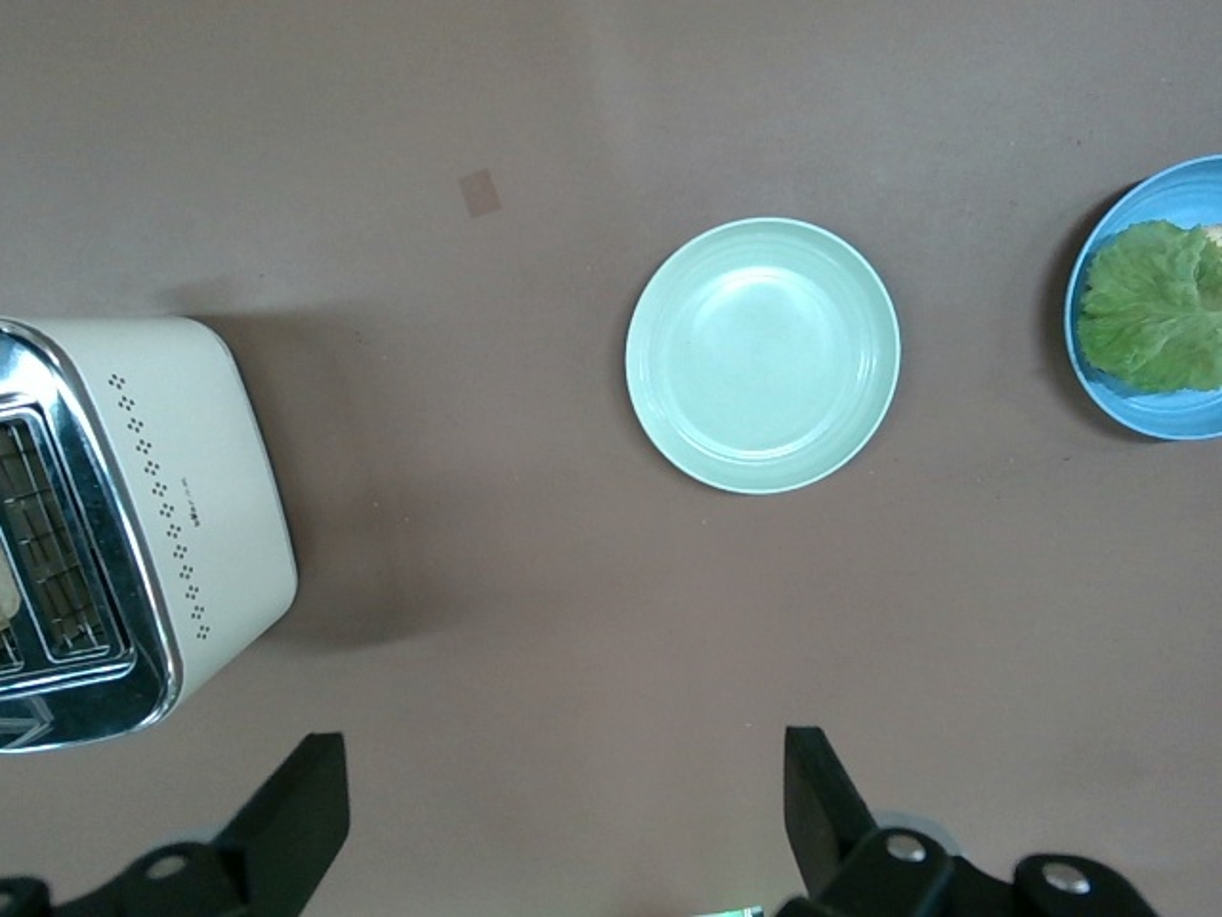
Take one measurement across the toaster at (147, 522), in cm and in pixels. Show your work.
Real span ≈ 25.6 cm
Edge pixels: (147, 319), (147, 725)
Span in pixels = 725 - 319 = 406 px
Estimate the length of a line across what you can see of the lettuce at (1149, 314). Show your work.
Real span ≈ 11.6 cm
Edge pixels: (1149, 222), (1149, 390)
Span in pixels = 390 - 222 = 168 px
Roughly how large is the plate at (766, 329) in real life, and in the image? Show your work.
Real span ≈ 20.0 cm
Edge pixels: (762, 218), (762, 493)
Span in pixels = 493 - 218 = 275 px
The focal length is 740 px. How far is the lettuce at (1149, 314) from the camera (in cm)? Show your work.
Distance = focal length · real span / span in pixels = 740 · 11.6 / 168 = 51.1 cm
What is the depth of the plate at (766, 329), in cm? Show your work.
Distance = focal length · real span / span in pixels = 740 · 20.0 / 275 = 53.8 cm
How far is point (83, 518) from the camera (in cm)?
40.4
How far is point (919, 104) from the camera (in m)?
0.52
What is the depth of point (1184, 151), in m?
0.53
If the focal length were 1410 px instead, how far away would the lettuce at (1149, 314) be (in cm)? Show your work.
Distance = focal length · real span / span in pixels = 1410 · 11.6 / 168 = 97.4 cm
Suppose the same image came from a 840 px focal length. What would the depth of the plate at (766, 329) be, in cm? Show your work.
Distance = focal length · real span / span in pixels = 840 · 20.0 / 275 = 61.1 cm
